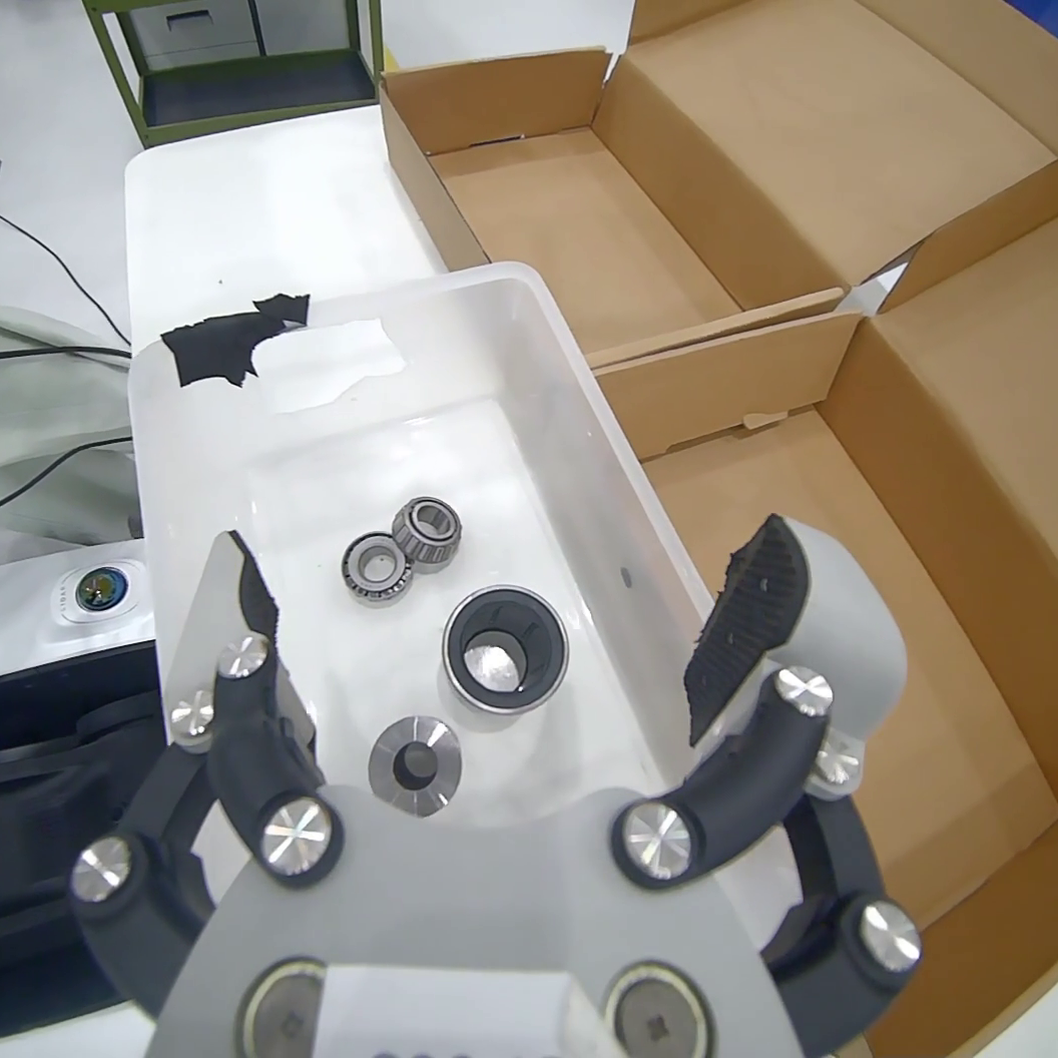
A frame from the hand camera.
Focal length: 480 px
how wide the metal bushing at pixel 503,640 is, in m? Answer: 0.051
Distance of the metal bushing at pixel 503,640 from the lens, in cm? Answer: 22.8
